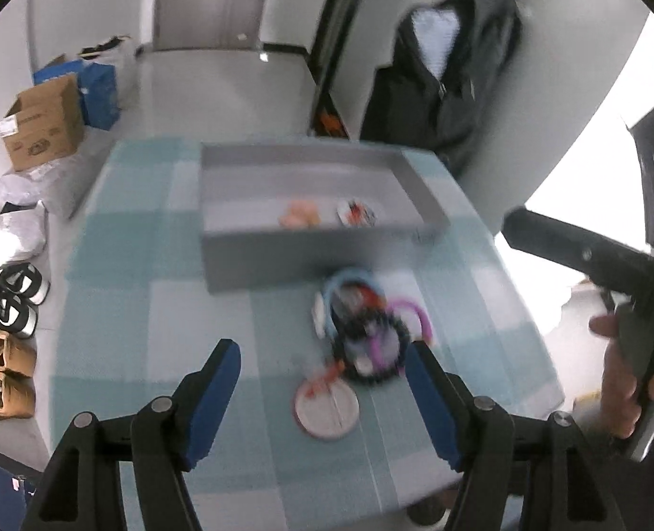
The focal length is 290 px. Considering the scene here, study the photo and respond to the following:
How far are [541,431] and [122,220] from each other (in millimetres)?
294

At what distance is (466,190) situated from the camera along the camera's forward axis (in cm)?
51.2

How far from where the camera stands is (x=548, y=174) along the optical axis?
1.080 ft

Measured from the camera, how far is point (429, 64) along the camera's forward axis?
0.352 meters

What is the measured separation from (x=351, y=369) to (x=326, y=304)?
0.153ft

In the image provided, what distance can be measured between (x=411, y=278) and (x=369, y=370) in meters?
0.102

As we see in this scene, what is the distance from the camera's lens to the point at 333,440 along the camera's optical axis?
15.9cm

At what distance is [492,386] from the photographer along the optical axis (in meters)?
0.207

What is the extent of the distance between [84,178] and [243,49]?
5.901ft

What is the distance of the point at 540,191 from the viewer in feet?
1.164

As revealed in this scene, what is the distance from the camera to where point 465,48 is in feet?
1.076

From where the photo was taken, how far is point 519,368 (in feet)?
0.733

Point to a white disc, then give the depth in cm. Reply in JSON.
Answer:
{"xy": [327, 407], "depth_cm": 16.8}

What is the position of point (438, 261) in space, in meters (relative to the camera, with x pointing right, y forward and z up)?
(0.110, 0.275, 0.004)

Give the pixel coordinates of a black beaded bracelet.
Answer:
(371, 352)

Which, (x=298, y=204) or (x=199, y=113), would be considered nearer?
(x=298, y=204)

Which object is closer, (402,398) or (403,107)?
(402,398)

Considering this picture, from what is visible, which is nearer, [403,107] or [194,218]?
[194,218]

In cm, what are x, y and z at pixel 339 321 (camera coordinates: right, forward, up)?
(0.9, 20.2, -3.9)

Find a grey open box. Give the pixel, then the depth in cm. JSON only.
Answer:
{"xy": [322, 253], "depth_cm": 19.6}
